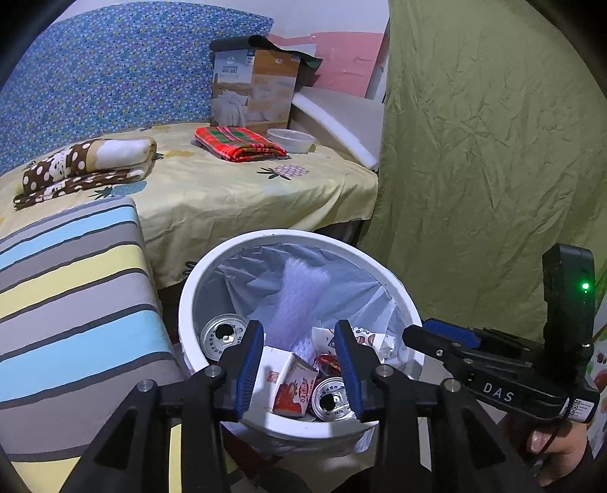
Determine the additional camera distance of the spot at pixel (139, 113) over the green curtain @ (474, 171). Round it. Reply in plain English.
Answer:
About 0.23 m.
Determine the additional camera distance of the yellow sheet @ (235, 197) over the white bin @ (182, 303). Round it. Reply in plain English.
Answer:
About 0.35 m.
Determine the additional camera distance of the spot at pixel (444, 100) over the spot at pixel (309, 369). Round it. Reply in plain English.
Answer:
About 0.37 m.
Determine the additional camera distance of the spot at pixel (363, 118) over the spot at pixel (380, 344). Round it. Reply in plain English.
Answer:
About 0.65 m.
If I drew a straight line from the white bin @ (182, 303) to the yellow sheet @ (235, 197), how long would it be? Round it. Reply in plain English.
Answer:
Roughly 0.41 m.
what is distance of the cardboard box @ (254, 95) to the camera
Round it. Reply in plain English.
Answer:
Around 0.87 m.
What's the distance from my viewpoint to the spot at pixel (328, 400)? Round it. Reply in plain English.
Answer:
The depth is 0.20 m.
